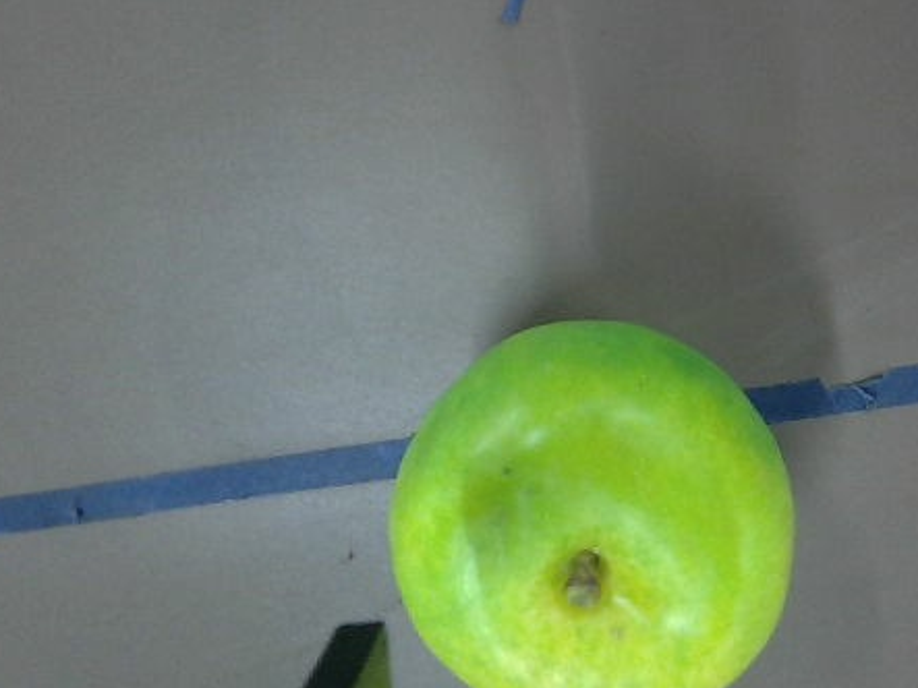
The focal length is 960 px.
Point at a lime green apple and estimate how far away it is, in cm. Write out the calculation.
Position in the image: (593, 510)
Endpoints: (444, 395), (749, 663)
Apparent size = √((749 - 444)² + (663 - 395)²) = 406 px
True size ≈ 7.9 cm
Distance from the camera = focal length · true size / apparent size = 960 · 7.9 / 406 = 18.7 cm
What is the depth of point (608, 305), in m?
0.231
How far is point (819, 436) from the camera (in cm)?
23.7
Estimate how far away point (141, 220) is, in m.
0.230
